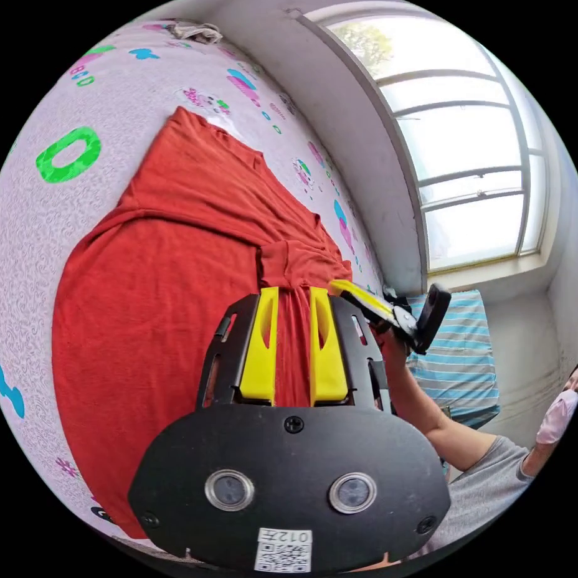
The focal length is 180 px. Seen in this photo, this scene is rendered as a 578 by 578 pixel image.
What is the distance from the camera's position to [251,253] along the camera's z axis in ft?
0.805

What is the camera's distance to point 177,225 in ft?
0.530

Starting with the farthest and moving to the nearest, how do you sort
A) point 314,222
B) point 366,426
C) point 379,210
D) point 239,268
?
point 379,210, point 314,222, point 239,268, point 366,426

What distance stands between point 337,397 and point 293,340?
0.752 feet

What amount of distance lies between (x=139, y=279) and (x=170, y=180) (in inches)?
4.71

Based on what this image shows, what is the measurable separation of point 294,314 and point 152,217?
0.820 feet

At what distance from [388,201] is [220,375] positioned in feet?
4.450

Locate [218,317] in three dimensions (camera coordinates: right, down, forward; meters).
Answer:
(-0.080, 0.032, 0.186)

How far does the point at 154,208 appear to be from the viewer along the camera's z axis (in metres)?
0.135

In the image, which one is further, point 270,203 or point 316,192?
point 316,192

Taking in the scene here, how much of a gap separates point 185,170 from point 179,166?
1.1cm

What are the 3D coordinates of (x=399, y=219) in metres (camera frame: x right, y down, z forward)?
(0.816, -0.515, 1.086)

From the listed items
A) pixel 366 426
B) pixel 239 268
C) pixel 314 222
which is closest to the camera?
pixel 366 426

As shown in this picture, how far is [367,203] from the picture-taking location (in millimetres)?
1090

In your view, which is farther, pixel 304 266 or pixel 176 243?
pixel 304 266

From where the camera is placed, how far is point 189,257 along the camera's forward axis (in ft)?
0.552

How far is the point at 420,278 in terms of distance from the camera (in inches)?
55.99

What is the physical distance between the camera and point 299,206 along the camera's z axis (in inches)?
15.79

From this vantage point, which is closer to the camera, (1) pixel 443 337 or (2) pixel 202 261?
(2) pixel 202 261

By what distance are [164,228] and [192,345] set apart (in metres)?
0.124

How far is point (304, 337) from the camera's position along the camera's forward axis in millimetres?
308

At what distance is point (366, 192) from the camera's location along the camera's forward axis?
102.9cm

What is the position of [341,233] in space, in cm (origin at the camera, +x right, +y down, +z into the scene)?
(21.4, -22.8, 67.6)
